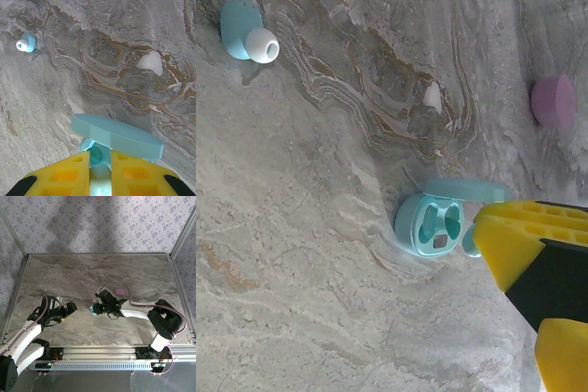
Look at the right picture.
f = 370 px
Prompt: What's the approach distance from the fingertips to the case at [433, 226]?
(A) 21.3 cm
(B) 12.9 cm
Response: B

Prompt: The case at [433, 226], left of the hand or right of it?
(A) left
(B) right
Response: B

